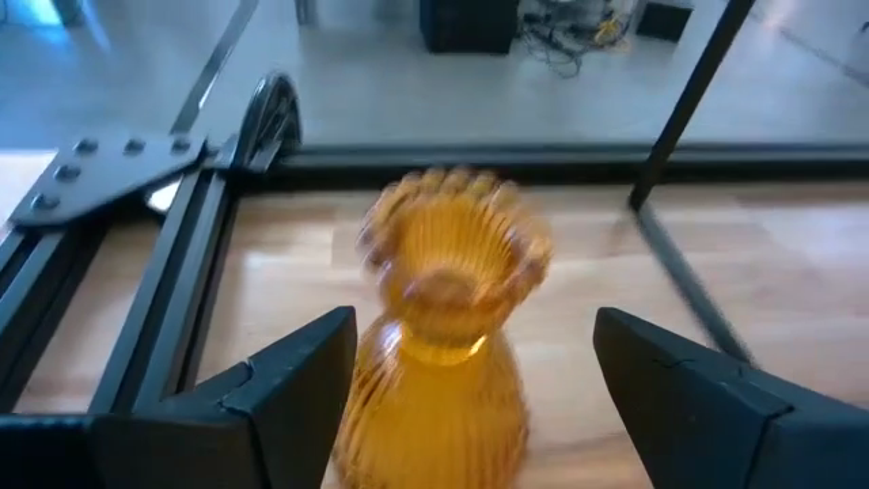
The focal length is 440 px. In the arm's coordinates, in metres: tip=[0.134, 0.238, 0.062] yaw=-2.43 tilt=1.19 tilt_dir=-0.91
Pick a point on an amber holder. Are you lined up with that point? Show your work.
Amber holder: pixel (441, 326)
Going straight down, the gripper lands at: (478, 325)
Gap right in the picture ≈ -0.012 m
Gap up in the picture ≈ -0.016 m
Picture right, in the arm's axes = (cos(yaw), sin(yaw)) = (cos(-2.43), sin(-2.43)) = (-0.757, -0.653)
Picture up, in the arm's axes = (-sin(yaw), cos(yaw)) = (0.653, -0.757)
Move = gap right × picture right + gap up × picture up = -0.012 × (-0.757, -0.653) + (-0.016) × (0.653, -0.757) = (-0.001, 0.020) m
Target = tip + move = (0.134, 0.238) + (-0.001, 0.020) = (0.133, 0.258) m
Distance to move = √((-0.001)² + 0.020²) = 0.02002 m
Lined up (within 0.02 m)? 0.02002 ≥ 0.02, so no
